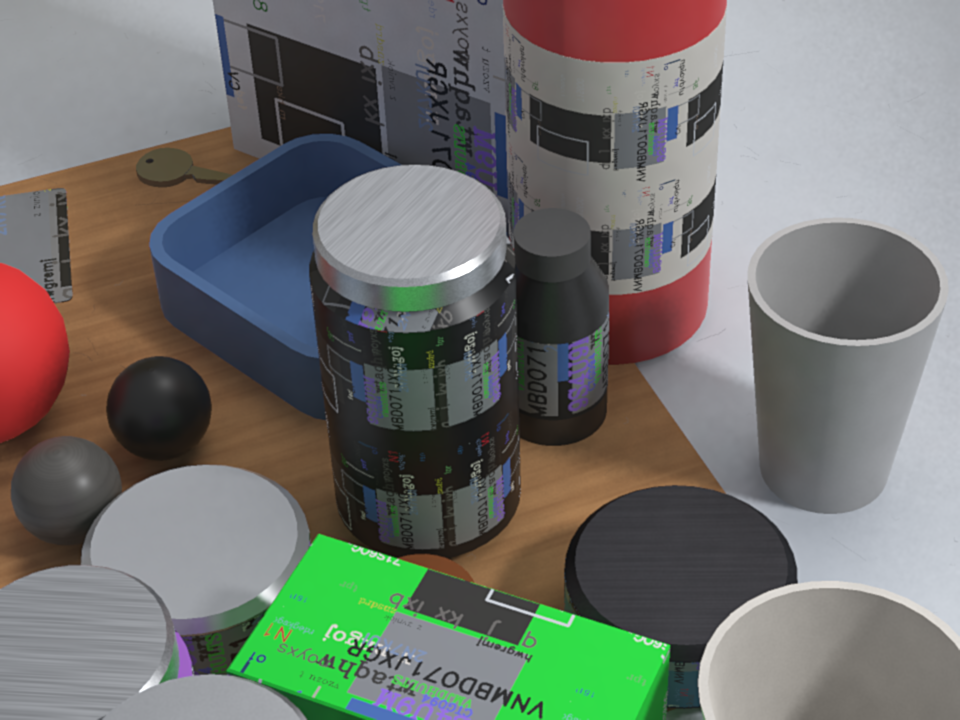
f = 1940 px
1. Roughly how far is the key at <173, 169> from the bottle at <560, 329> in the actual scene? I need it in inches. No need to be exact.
11 inches
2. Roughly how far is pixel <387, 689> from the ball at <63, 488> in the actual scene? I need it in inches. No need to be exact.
7 inches
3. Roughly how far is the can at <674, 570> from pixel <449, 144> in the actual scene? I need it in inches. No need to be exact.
10 inches
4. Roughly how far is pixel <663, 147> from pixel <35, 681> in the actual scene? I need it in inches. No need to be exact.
13 inches
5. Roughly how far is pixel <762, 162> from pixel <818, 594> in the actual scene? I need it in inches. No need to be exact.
14 inches
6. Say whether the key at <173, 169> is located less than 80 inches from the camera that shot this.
yes
